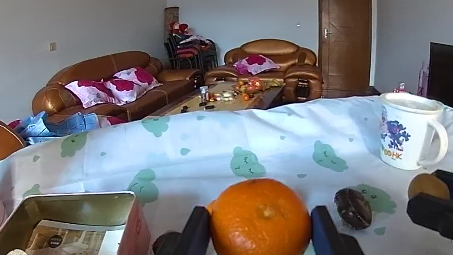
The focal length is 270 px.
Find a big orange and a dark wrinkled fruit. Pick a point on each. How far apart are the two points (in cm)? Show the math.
Big orange: at (261, 223), depth ≈ 10.2 cm
Dark wrinkled fruit: at (352, 206), depth ≈ 23.4 cm
Difference across the image ≈ 9.0 cm
Depth difference = 23.4 − 10.2 = 13.2 cm
Straight-line distance = √(difference across the image² + depth difference²) = √(9.0² + 13.2²) = 16.0 cm
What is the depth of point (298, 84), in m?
3.211
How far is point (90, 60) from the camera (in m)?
2.401
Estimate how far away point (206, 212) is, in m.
0.111
